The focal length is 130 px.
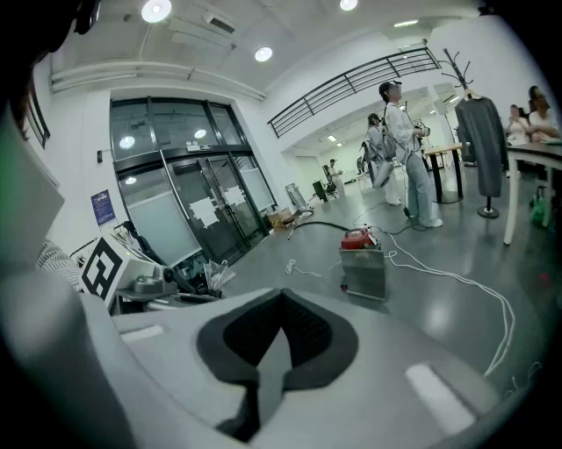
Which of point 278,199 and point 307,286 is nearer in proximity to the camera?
point 307,286

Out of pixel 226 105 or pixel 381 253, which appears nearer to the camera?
pixel 381 253

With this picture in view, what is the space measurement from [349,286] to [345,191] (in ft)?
15.732

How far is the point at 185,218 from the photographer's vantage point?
2120 mm

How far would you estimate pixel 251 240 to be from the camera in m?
3.166

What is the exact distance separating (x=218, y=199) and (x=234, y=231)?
78.5cm

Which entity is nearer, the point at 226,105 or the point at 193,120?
the point at 193,120

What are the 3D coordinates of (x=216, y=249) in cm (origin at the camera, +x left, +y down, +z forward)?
(131.3, 50.8, 247.2)

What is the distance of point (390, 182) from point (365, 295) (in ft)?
6.519

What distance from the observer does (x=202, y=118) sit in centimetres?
268.4

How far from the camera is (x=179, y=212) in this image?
2.083 metres

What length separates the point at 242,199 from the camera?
10.478 ft

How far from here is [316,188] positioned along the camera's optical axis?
536.1cm

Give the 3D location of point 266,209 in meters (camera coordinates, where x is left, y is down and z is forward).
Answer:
(0.458, -0.436, 3.821)

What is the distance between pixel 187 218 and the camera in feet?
6.939

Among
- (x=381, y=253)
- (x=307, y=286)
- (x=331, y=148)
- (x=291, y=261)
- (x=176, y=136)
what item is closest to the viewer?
(x=381, y=253)

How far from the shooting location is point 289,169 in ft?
15.259

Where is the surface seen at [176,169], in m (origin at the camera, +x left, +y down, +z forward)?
(2.047, -1.052, 2.055)

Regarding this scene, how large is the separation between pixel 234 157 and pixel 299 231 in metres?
2.586

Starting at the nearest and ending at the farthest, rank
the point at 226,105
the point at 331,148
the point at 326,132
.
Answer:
1. the point at 226,105
2. the point at 326,132
3. the point at 331,148

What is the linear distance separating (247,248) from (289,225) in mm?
1199

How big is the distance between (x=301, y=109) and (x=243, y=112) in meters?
1.879

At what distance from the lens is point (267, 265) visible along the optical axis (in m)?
1.998
